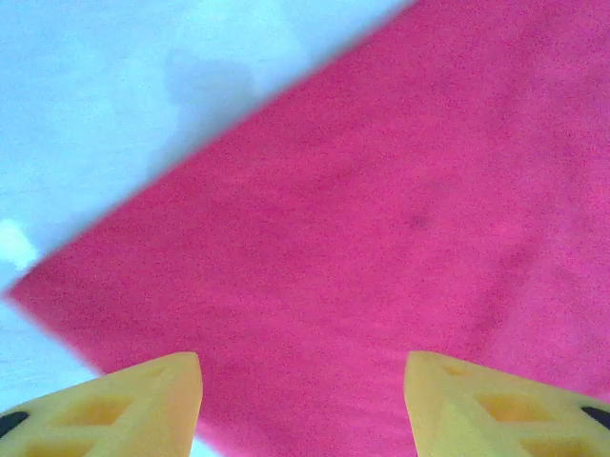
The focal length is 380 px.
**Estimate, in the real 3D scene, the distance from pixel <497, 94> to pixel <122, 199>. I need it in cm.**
A straight line from pixel <497, 94> to pixel <122, 199> would be 16.3 centimeters long.

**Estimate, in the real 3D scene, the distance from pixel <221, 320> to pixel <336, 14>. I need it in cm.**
A straight line from pixel <221, 320> to pixel <336, 14> would be 13.5 centimeters long.

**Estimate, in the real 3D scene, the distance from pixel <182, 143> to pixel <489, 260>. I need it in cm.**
A straight line from pixel <182, 143> to pixel <489, 260> would be 15.9 centimeters long.

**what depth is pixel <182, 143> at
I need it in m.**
From the viewpoint of this photo, pixel <182, 143> is 0.142 meters away.

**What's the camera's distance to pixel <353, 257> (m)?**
Looking through the camera, pixel <353, 257> is about 0.174 meters away.

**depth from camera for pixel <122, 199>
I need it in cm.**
Pixel <122, 199> lies at roughly 14.4 centimeters from the camera.

